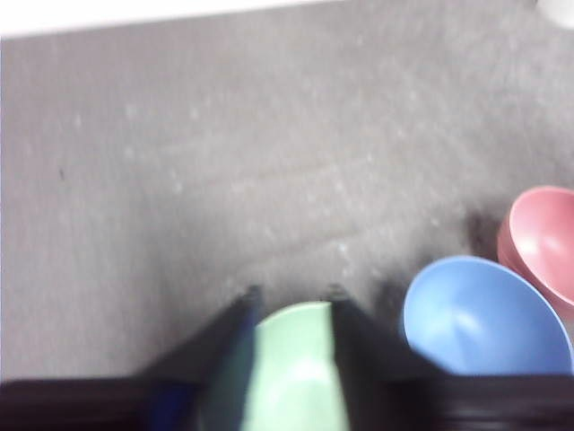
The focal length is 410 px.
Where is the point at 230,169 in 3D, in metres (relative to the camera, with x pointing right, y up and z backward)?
(-0.082, 0.061, -0.525)

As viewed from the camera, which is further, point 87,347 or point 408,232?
point 408,232

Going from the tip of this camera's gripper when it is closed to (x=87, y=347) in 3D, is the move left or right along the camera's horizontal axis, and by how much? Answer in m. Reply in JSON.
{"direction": "left", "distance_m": 0.190}

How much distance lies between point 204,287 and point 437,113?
452mm

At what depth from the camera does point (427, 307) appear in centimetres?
40.8

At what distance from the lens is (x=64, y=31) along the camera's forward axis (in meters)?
0.644

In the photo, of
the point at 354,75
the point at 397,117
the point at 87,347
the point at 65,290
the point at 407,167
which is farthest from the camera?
the point at 354,75

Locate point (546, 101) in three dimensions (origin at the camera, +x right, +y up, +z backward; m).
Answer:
(0.429, 0.194, -0.695)

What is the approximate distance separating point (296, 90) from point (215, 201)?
24.9 cm

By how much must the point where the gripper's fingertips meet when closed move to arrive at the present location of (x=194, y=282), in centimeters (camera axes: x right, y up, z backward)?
(-10.5, -4.3, -29.5)

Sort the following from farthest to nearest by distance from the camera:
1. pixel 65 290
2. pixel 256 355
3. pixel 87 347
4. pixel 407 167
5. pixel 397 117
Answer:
pixel 397 117, pixel 407 167, pixel 65 290, pixel 87 347, pixel 256 355

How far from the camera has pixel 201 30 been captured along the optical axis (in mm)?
695

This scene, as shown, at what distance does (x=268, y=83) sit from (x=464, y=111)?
0.314m

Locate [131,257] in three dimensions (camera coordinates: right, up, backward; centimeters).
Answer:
(-17.3, -4.4, -43.6)

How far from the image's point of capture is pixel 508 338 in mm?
391

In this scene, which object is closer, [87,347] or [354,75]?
[87,347]

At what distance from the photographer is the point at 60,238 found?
1.439 feet

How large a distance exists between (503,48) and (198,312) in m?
0.747

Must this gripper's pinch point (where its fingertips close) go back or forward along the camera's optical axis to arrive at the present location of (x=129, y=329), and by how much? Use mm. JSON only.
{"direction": "forward", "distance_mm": 259}

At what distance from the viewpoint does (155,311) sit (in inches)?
15.96

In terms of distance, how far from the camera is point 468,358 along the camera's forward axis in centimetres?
40.2

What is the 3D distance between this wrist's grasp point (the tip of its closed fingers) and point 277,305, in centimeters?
30.0

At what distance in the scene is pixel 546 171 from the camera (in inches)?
23.41

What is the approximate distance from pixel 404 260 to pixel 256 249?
0.172m

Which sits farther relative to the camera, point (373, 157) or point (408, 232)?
point (373, 157)

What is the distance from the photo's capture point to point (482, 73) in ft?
2.370

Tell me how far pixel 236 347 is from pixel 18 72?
0.657 meters
